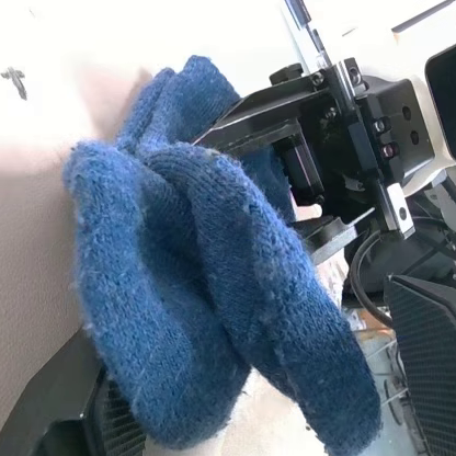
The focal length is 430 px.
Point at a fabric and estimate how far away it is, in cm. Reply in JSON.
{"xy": [200, 289], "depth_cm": 9.2}
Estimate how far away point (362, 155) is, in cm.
15.3
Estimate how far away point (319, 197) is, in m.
0.175
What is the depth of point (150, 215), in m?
0.090
